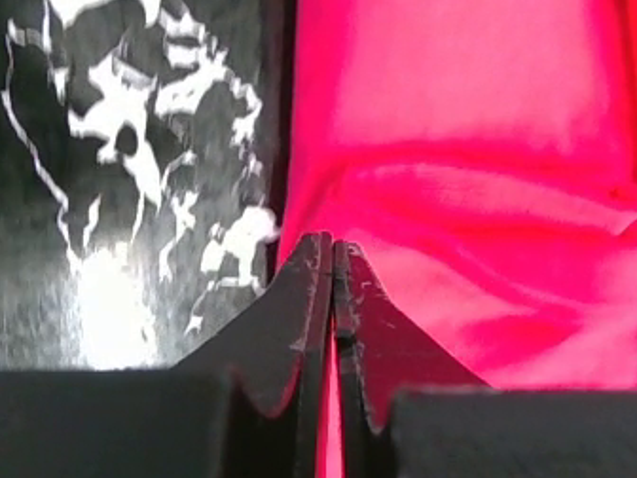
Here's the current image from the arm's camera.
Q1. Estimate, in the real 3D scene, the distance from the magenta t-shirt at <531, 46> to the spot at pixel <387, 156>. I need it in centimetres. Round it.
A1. 6 centimetres

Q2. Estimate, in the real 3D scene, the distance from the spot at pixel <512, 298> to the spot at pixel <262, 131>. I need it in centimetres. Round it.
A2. 10 centimetres

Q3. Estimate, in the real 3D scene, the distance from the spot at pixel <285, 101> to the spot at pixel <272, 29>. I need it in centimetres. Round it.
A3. 2 centimetres

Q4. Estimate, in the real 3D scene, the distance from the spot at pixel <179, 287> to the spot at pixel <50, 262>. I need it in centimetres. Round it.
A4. 4 centimetres

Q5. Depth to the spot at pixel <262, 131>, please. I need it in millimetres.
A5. 210 millimetres

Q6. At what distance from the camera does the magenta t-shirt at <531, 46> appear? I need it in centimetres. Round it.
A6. 22 centimetres

